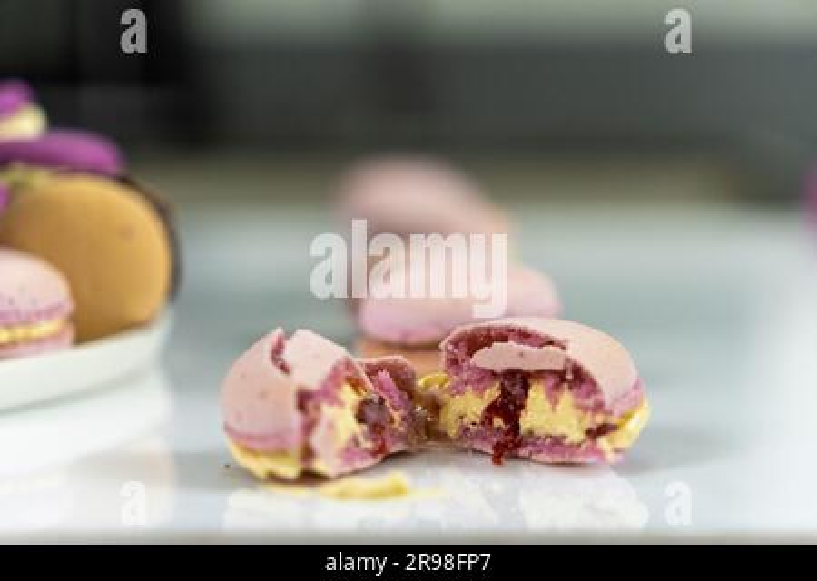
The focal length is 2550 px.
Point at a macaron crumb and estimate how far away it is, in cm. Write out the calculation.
Location: (356, 489)
Endpoints: (262, 487), (440, 491)
Size in the image = sqrt((440 - 262)^2 + (491 - 487)^2) = 178 px
Actual size ≈ 3.3 cm
Depth = focal length * actual size / size in the image = 2550 * 3.3 / 178 = 47.3 cm
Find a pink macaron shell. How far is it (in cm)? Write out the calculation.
Location: (452, 309)
Endpoints: (360, 327), (554, 291)
Size in the image = sqrt((554 - 360)^2 + (327 - 291)^2) = 197 px
Actual size ≈ 4.1 cm
Depth = focal length * actual size / size in the image = 2550 * 4.1 / 197 = 53.1 cm
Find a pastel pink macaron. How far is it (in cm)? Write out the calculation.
Location: (538, 391)
Endpoints: (422, 380), (647, 405)
Size in the image = sqrt((647 - 422)^2 + (405 - 380)^2) = 226 px
Actual size ≈ 4.3 cm
Depth = focal length * actual size / size in the image = 2550 * 4.3 / 226 = 48.5 cm
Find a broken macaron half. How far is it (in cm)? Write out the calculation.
Location: (316, 407)
Endpoints: (222, 403), (418, 413)
Size in the image = sqrt((418 - 222)^2 + (413 - 403)^2) = 196 px
Actual size ≈ 3.6 cm
Depth = focal length * actual size / size in the image = 2550 * 3.6 / 196 = 46.8 cm
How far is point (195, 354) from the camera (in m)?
0.62
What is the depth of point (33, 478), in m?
0.49
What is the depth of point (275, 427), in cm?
46.8
